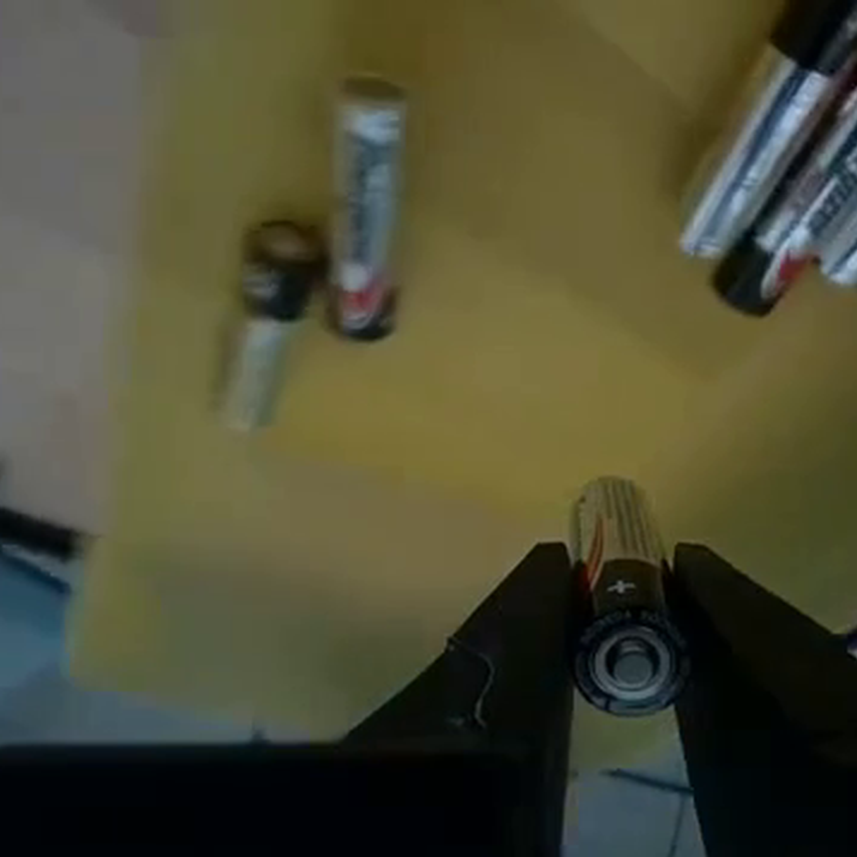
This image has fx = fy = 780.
**Question:** With only the camera's flash lighting them and equally reflective surfaces, which should I tell someone will look brighter, the black-and-copper cylindrical battery located at [627, 651] or the silvery battery located at [373, 109]?
**Answer:** The black-and-copper cylindrical battery.

**Question:** Would the silvery battery located at [373, 109] have to shift right in the image to move horizontally toward the black-and-copper cylindrical battery located at [627, 651]?
**Answer:** Yes.

**Question:** If the black-and-copper cylindrical battery located at [627, 651] is pushed straight away from the silvery battery located at [373, 109], which way does the black-and-copper cylindrical battery located at [627, 651] slide in the image, left or right?
**Answer:** Right.

**Question:** If a photographer sorted just the black-and-copper cylindrical battery located at [627, 651] and the silvery battery located at [373, 109] into near and far layers, would the black-and-copper cylindrical battery located at [627, 651] go in the foreground or the background?
**Answer:** The foreground.

